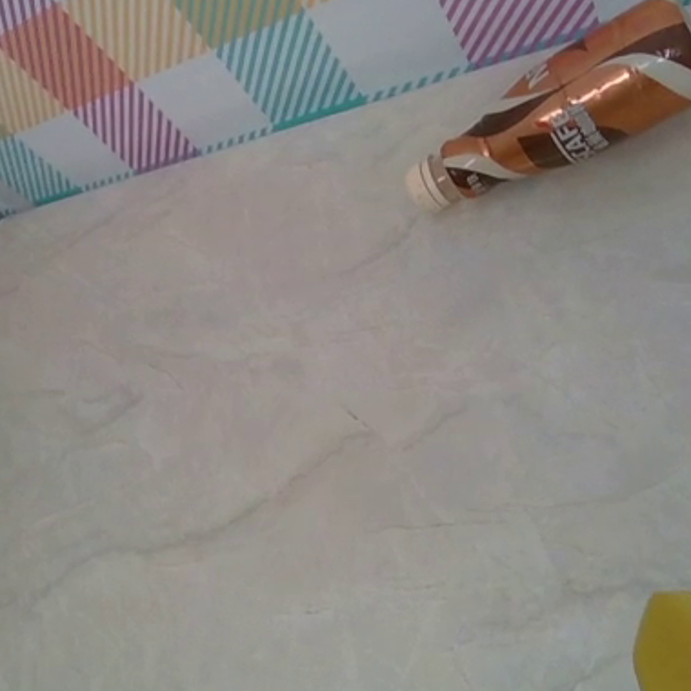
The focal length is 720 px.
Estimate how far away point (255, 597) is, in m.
0.412
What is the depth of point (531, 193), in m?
0.422
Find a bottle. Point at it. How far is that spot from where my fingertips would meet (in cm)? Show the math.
Where the fingertips would meet: at (277, 633), depth ≈ 9.3 cm
Bottle: at (635, 71), depth ≈ 34.9 cm
Ahead = object depth − fingertip depth = 34.9 − 9.3 = 25.6 cm
Right of the fingertips ≈ 18.1 cm
Down from the fingertips ≈ -17.9 cm
Total distance = √(ahead² + right² + down²) = √(25.6² + 18.1² + (-17.9)²) = 36.1 cm
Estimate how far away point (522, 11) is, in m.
0.464
